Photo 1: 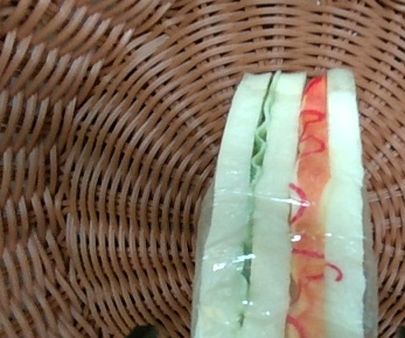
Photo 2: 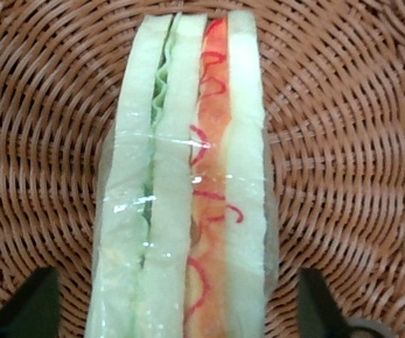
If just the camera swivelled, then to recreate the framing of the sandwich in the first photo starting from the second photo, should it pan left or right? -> left
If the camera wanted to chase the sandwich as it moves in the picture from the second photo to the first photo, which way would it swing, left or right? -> right
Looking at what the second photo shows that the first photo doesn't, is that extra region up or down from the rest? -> down
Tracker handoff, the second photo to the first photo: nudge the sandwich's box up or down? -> down
